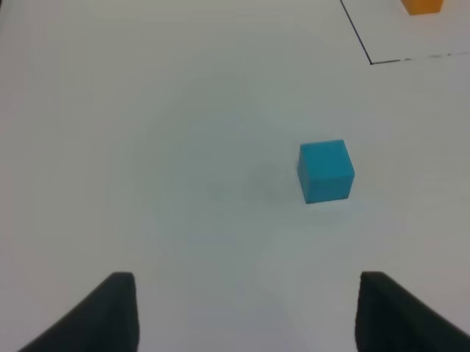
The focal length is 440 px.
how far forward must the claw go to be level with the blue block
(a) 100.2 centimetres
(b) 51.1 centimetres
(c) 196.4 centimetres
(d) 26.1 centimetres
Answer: (d) 26.1 centimetres
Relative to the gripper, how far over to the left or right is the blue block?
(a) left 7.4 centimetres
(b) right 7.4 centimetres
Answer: (b) right 7.4 centimetres
